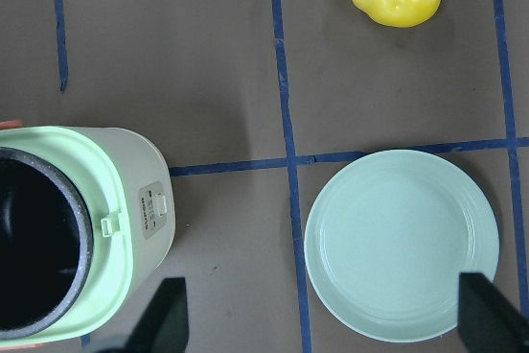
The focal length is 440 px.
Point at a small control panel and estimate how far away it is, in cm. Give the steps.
Position in the image: (153, 213)
Edge pixels: (150, 184), (157, 230)
Size in pixels = √((157 - 150)² + (230 - 184)²) = 47 px
Actual size ≈ 4.1 cm
Distance = focal length × actual size / size in pixels = 440 × 4.1 / 47 = 38.4 cm
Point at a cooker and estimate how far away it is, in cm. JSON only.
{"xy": [70, 239], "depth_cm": 44.0}
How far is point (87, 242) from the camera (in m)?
0.31
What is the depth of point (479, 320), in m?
0.13
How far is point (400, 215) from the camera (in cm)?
47.5
